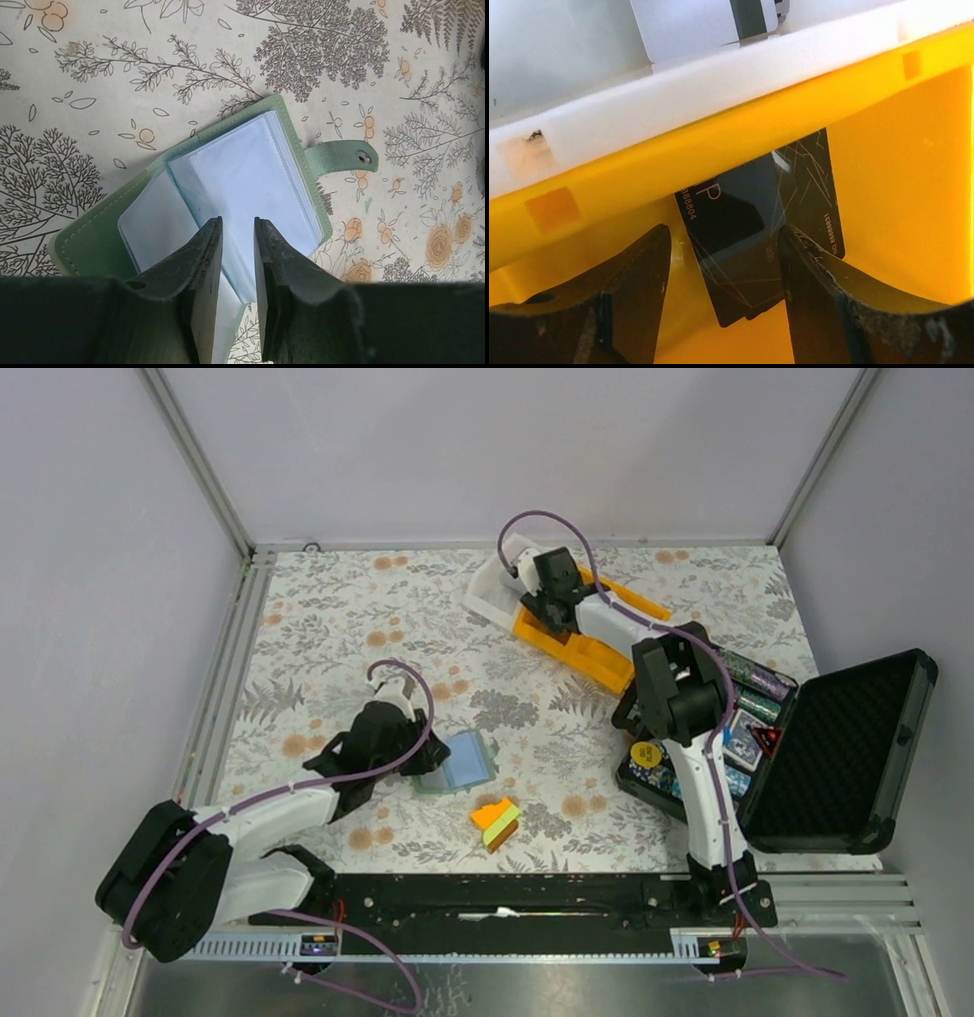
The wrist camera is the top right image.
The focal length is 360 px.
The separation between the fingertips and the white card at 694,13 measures 87mm.
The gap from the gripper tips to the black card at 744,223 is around 14mm.
